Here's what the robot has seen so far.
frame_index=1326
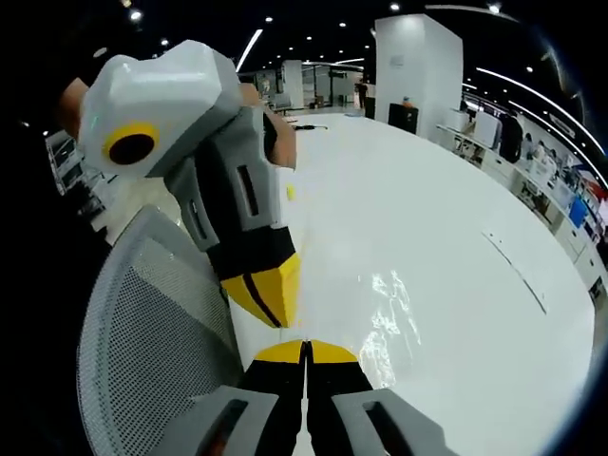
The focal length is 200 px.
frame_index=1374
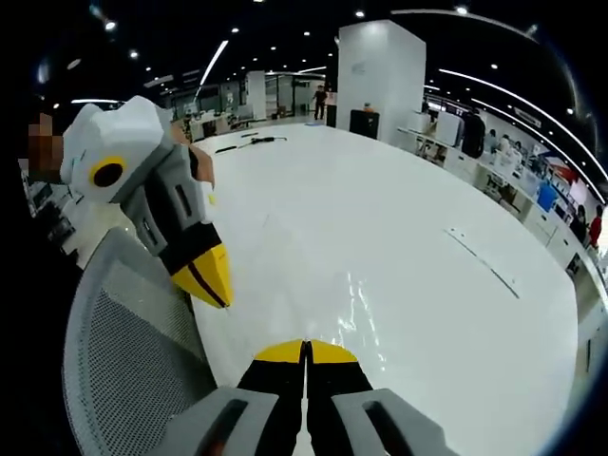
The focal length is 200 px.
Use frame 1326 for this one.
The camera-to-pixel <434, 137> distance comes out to 213.2 cm.
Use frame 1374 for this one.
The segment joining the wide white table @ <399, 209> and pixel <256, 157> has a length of 62.5 cm.
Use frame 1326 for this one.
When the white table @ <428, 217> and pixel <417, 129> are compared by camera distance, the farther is pixel <417, 129>.
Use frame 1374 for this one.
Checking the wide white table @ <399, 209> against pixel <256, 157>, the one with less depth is the wide white table @ <399, 209>.
